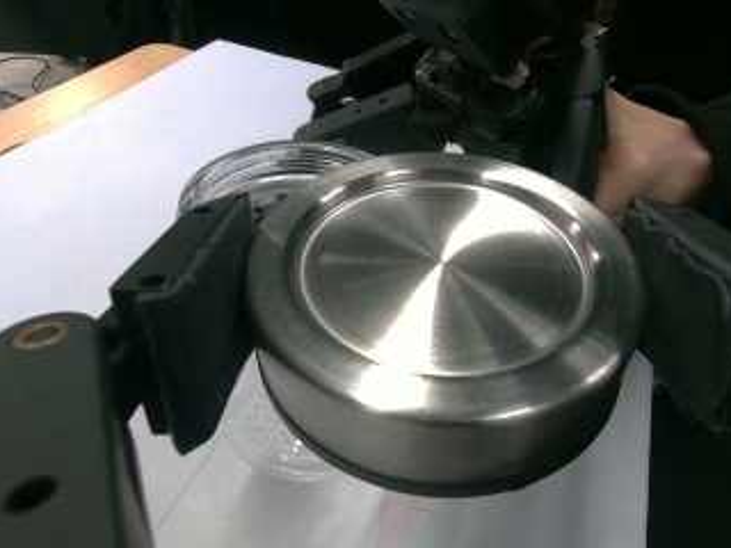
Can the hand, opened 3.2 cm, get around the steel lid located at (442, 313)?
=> no
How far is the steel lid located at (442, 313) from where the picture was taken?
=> 3.6 in
